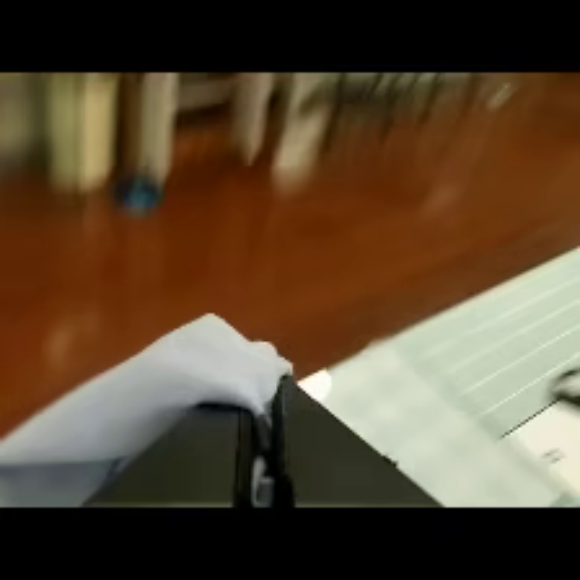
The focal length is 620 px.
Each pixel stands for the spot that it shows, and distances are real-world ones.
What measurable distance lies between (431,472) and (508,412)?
0.197 m

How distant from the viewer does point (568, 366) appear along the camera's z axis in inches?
43.90

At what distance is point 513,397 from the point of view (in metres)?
1.039

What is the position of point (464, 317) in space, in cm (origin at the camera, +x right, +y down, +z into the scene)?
(37.1, 3.3, 118.7)

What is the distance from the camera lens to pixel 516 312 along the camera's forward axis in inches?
48.05

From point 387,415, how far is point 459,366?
0.191 m

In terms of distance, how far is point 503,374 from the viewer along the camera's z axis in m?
1.078

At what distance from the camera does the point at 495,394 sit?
40.82 inches

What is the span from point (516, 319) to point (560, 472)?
36.2 centimetres

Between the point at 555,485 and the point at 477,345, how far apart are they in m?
0.300

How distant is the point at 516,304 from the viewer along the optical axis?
1240 mm

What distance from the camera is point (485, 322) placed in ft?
3.878

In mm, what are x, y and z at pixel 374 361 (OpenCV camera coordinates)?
(178, 105, 1065)

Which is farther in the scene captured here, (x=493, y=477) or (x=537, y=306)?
(x=537, y=306)

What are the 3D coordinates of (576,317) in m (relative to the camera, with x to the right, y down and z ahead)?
(0.605, 0.034, 1.230)

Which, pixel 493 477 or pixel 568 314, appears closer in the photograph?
pixel 493 477

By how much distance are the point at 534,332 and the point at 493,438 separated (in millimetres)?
306

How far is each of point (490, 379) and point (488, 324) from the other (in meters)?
0.148

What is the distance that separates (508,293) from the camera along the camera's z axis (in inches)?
49.73

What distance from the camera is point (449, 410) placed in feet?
3.279
